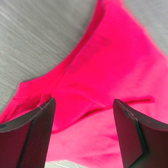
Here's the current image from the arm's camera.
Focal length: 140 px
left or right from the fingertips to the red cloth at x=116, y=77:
right
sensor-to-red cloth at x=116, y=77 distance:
0.185 m
